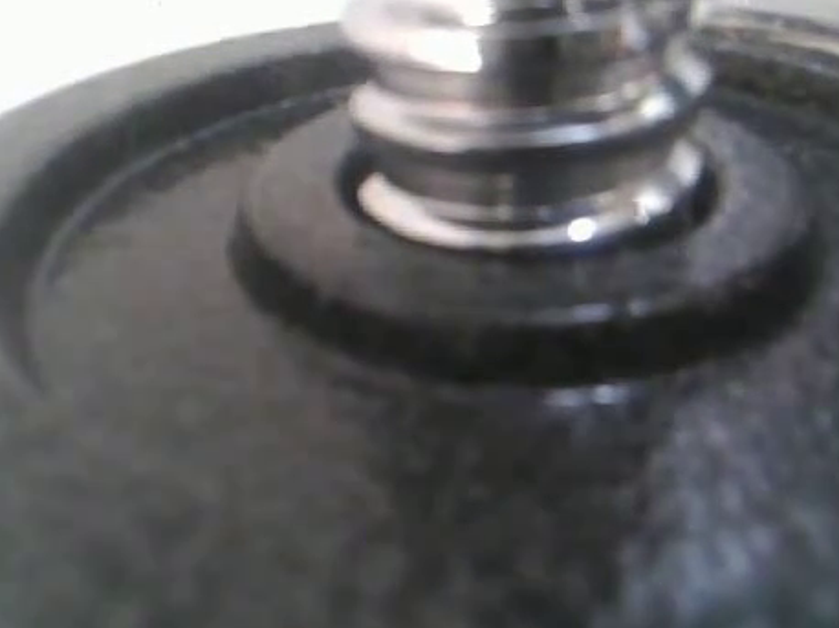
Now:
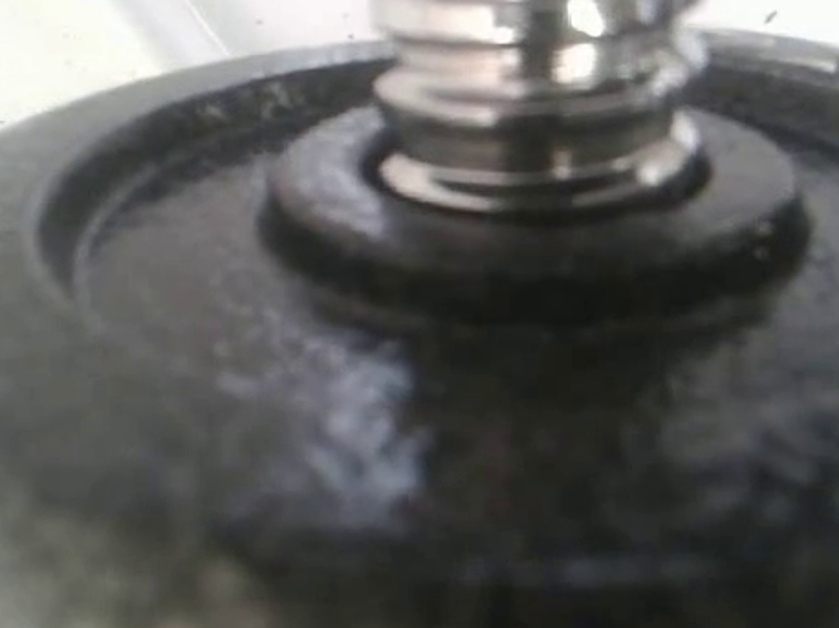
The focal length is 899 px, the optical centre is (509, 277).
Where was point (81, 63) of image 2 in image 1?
out of view
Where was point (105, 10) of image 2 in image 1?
out of view
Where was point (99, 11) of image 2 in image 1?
out of view
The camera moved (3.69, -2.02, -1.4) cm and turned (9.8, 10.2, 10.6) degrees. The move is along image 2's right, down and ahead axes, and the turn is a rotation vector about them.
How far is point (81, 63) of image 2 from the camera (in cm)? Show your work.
In image 1: out of view, so can't triangulate
Depth ≈ 20.5 cm
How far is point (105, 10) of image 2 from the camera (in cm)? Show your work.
In image 1: out of view, so can't triangulate
Depth ≈ 20.6 cm
